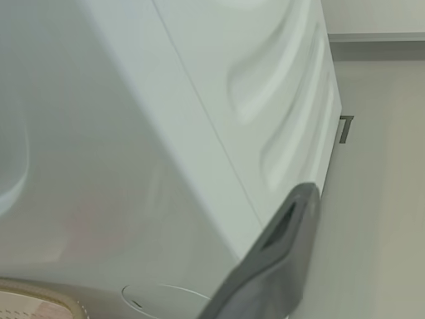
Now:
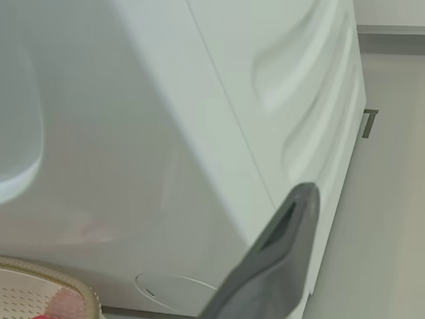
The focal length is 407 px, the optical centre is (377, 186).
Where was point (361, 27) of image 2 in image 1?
[332, 36]
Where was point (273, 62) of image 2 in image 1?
[247, 74]
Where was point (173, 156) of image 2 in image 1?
[156, 168]
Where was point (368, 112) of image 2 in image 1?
[343, 118]
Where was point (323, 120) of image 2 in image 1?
[299, 128]
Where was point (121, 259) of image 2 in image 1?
[107, 272]
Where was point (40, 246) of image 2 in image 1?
[25, 264]
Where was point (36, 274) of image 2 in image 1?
[21, 293]
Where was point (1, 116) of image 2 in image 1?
out of view
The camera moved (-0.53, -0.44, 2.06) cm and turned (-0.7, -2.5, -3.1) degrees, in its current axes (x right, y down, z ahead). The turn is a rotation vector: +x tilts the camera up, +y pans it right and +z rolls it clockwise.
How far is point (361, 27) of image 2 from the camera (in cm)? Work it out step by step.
Match in image 1: (332, 36)
Lens distortion: small
Without the rotation = (332, 36) rotated by (0.7, 2.5, 3.1) degrees = (358, 29)
Disparity in x = 358 - 361 = -3 px, too small to triangulate
Depth by eye ≈ 87.0 cm
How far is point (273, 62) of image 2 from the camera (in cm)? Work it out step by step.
Match in image 1: (247, 74)
Lens distortion: small
Without the rotation = (247, 74) rotated by (0.7, 2.5, 3.1) degrees = (272, 64)
Disparity in y = 64 - 62 = 2 px, too small to triangulate
Depth by eye ≈ 37.9 cm
